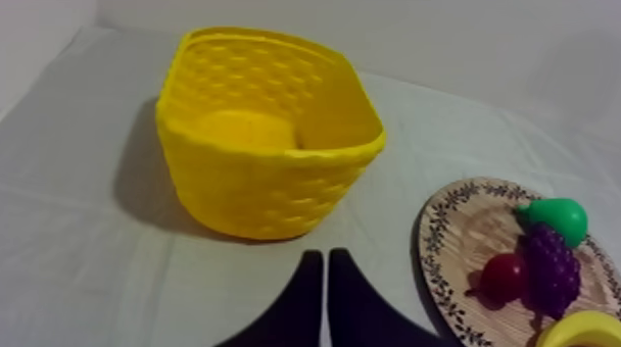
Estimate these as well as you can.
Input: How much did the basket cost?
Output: The photo can't tell us the basket's price.
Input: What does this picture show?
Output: A yellow basket stands on a pale covered surface near a round patterned plate of colorful toy-like fruit, with dark gripper fingers at the bottom edge.
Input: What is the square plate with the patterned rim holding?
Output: The plate is actually round, and it holds several colorful fruit-shaped items.
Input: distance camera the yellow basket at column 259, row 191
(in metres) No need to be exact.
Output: The depth is 0.30 m.
